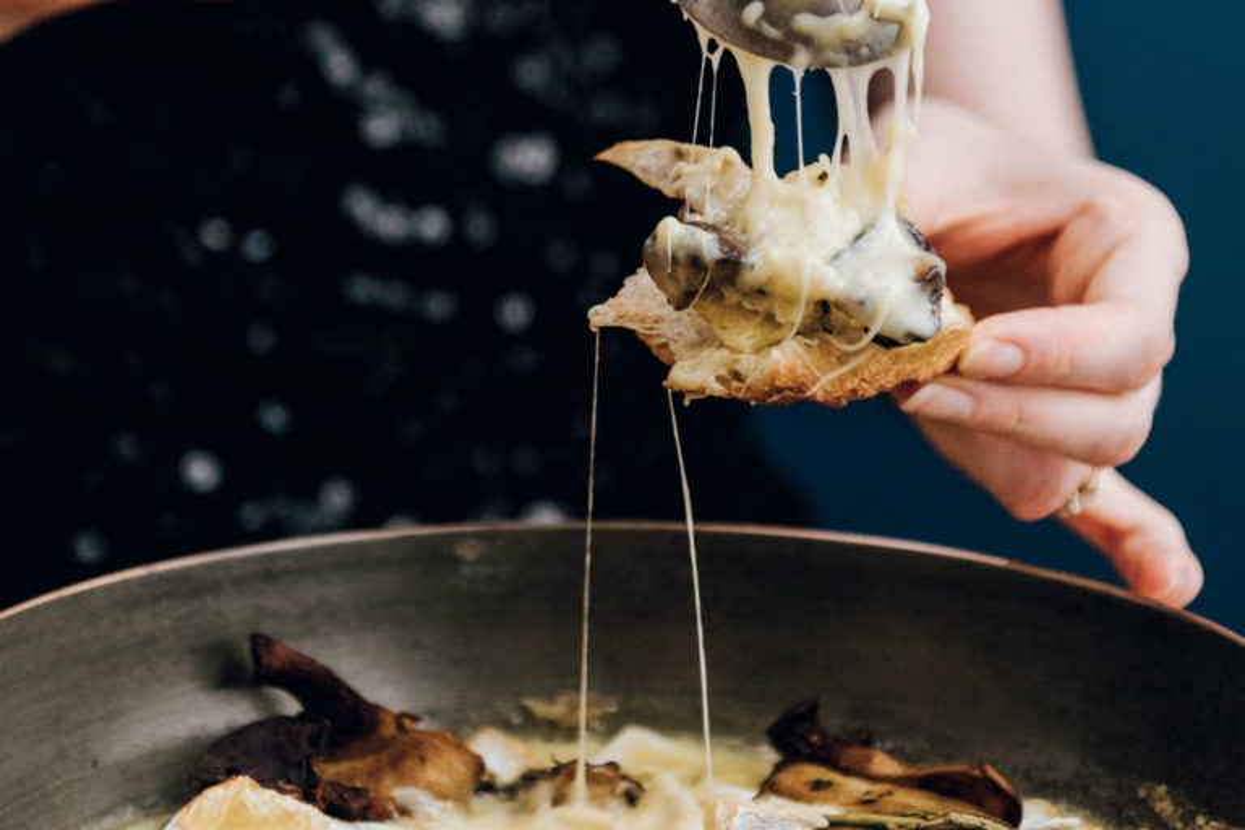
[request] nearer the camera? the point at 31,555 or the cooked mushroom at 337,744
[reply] The cooked mushroom at 337,744.
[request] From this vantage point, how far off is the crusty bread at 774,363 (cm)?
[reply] Roughly 39.6 cm.
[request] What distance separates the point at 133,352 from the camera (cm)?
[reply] Roughly 57.4 cm.
